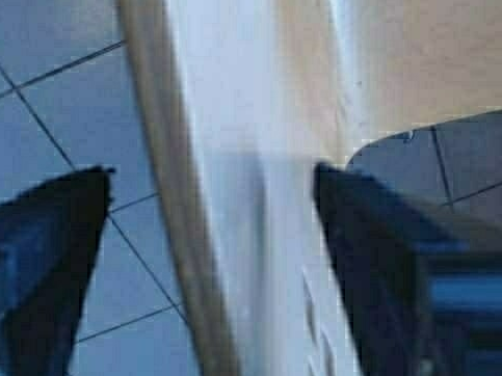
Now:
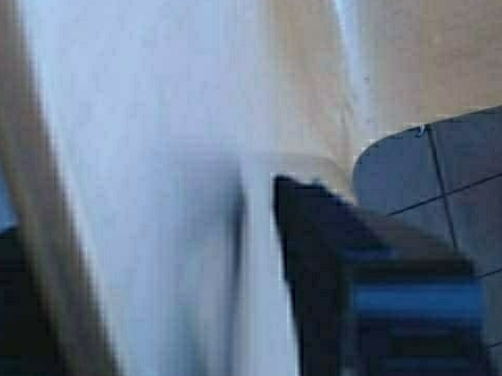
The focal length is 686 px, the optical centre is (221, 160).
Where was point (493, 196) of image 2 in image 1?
[498, 204]
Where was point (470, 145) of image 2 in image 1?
[475, 154]
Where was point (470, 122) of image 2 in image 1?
[475, 130]
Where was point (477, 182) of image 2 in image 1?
[482, 189]
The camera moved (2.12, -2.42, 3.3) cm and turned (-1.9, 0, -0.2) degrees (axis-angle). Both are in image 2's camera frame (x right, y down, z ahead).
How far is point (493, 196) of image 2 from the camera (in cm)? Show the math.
Match in image 1: (498, 204)
Lens distortion: small
Corrected for the turn = (498, 204) rotated by (1.9, 0, 0.2) degrees = (497, 182)
Shift in y = 182 - 196 = -14 px
Pixels from centre = 182 - 160 = 22 px
Depth = (focal length * move down - pixels from centre * move ahead) / shift = (686 * (-2.42) - 22 * 3.3) / (-14) = (-1660.12 - 72.6) / (-14) = -1732.72 / (-14) = 123.8 cm
